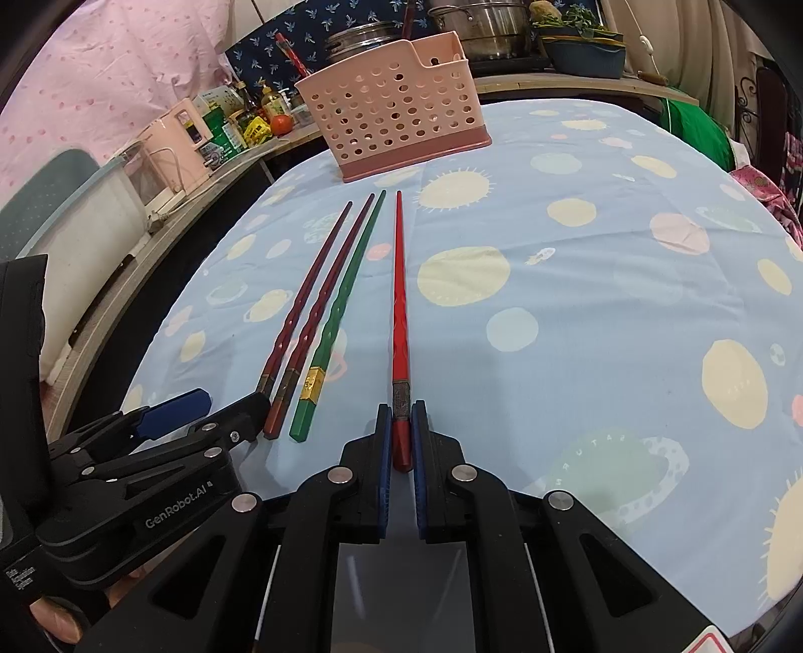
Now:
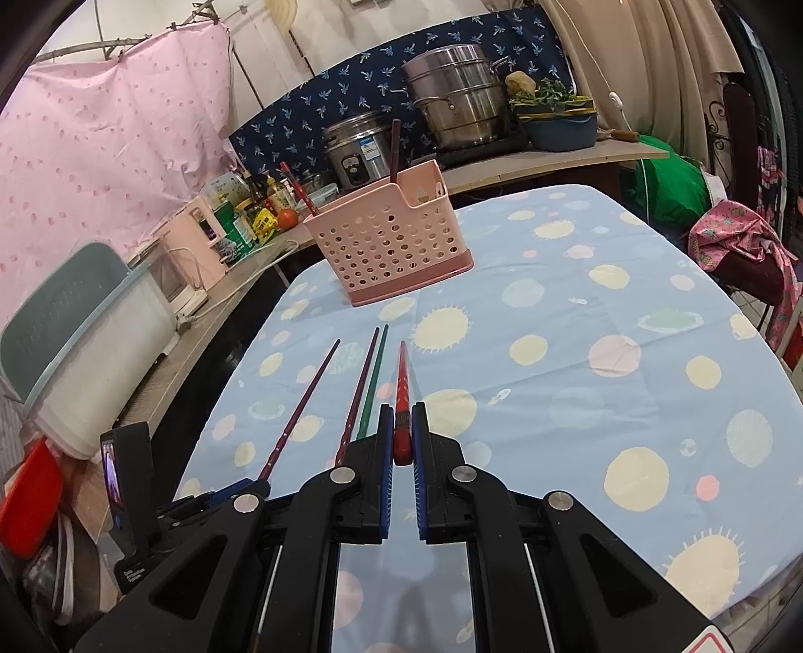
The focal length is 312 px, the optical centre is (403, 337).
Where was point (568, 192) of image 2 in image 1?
[595, 104]
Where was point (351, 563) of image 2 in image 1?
hidden
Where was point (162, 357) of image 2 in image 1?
[129, 259]
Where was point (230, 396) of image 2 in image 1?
[191, 288]
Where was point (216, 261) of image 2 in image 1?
[199, 164]
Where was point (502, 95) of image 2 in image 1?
[525, 17]
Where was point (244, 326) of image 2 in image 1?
[223, 228]
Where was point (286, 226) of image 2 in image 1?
[279, 132]
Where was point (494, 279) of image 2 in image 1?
[519, 151]
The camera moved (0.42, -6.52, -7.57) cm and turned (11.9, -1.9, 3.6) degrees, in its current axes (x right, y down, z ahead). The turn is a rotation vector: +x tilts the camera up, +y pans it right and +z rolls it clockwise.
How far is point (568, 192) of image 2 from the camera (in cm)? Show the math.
Match in image 1: (595, 104)
Lens distortion: too large to triangulate
Estimated depth ≈ 48.7 cm
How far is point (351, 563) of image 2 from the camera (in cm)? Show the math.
Match in image 1: hidden, so can't triangulate
Estimated depth ≈ 17.7 cm
